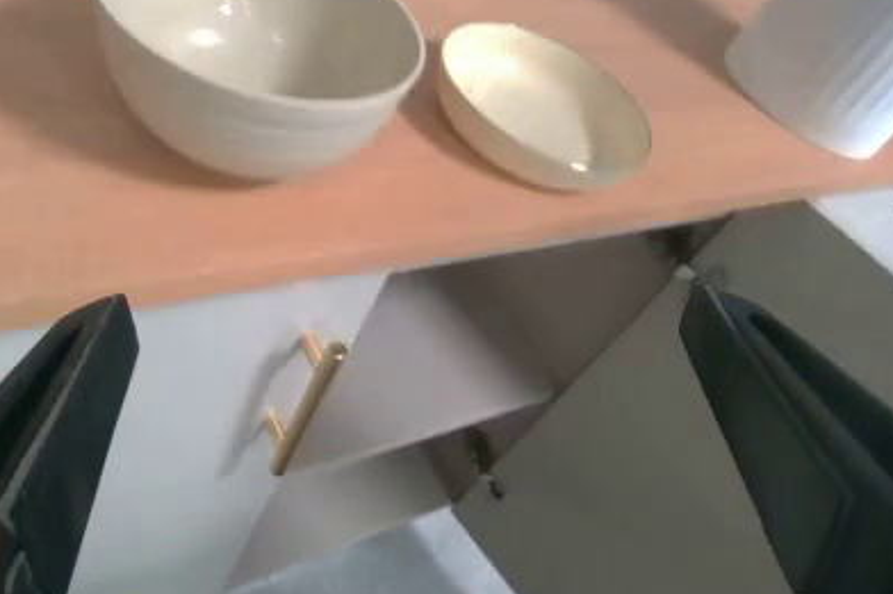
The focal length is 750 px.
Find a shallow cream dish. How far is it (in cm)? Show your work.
Location: (545, 99)
Edge pixels: (439, 56), (639, 165)
Apparent size = sqrt((639 - 439)^2 + (165 - 56)^2) = 228 px
Actual size: about 13.9 cm
Distance from the camera = focal length * actual size / apparent size = 750 * 13.9 / 228 = 45.7 cm
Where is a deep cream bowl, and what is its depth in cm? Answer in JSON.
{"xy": [258, 44], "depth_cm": 37.6}
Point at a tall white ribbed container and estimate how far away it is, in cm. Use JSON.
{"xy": [873, 33], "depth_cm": 51.1}
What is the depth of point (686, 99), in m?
0.555
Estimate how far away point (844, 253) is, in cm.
56.4
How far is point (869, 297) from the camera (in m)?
0.561
